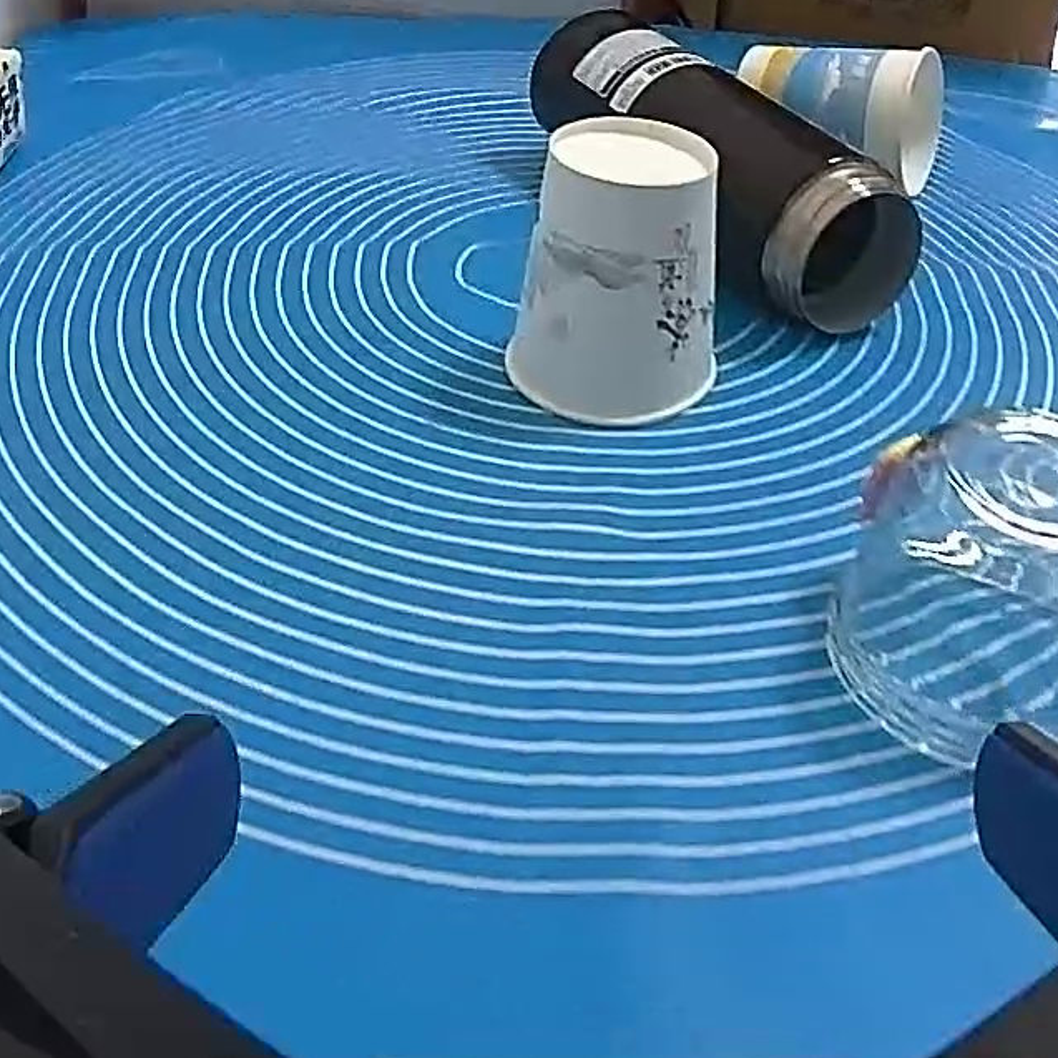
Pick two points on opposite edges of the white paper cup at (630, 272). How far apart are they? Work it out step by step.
Real size ≈ 5.7 cm
Edges: (527, 270), (715, 274)
Size in the image = sqrt((715 - 527)^2 + (274 - 270)^2) = 188 px
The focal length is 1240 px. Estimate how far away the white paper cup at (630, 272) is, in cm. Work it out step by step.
Depth = focal length * real size / size in the image = 1240 * 5.7 / 188 = 37.6 cm
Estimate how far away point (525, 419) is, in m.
0.383
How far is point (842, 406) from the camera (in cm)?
40.2
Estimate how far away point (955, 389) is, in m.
0.419
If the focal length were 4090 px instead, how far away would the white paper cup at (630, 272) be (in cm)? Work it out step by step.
Depth = focal length * real size / size in the image = 4090 * 5.7 / 188 = 124.0 cm
